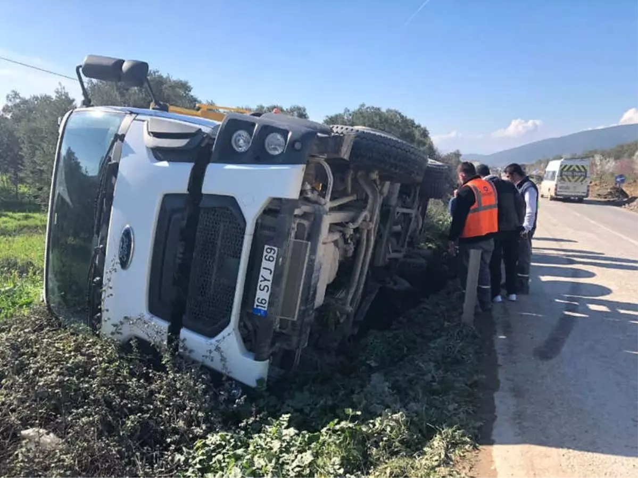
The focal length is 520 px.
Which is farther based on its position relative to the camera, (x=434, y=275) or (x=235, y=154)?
(x=434, y=275)

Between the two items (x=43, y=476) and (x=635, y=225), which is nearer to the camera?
(x=43, y=476)

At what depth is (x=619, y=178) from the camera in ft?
104

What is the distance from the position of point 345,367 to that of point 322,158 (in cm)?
158

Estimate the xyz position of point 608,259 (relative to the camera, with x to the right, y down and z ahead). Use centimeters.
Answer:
(499, 36, 892)

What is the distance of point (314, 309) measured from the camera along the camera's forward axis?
11.2 feet

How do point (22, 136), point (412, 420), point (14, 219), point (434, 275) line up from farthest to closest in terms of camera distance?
point (22, 136)
point (14, 219)
point (434, 275)
point (412, 420)

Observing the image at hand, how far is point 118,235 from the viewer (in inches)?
136

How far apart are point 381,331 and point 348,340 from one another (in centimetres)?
41

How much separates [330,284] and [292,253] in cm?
107

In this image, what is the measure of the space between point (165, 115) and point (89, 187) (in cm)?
75

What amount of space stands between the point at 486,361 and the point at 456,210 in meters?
1.81

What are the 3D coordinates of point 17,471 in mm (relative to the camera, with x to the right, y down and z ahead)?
(-1449, 1119, 2493)

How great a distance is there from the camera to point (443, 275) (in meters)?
6.83

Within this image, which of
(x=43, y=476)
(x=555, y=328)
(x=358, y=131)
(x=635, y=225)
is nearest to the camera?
(x=43, y=476)

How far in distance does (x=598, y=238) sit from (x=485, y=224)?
26.6 ft

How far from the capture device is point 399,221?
5.59 metres

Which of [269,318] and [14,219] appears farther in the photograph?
[14,219]

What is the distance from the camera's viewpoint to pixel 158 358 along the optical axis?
3.42 meters

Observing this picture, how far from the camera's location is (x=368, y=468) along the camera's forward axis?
259cm

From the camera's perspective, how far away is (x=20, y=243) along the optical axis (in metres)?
14.6

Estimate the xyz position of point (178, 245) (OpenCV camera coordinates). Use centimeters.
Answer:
(-90, 4, 333)

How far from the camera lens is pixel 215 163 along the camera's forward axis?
10.6ft
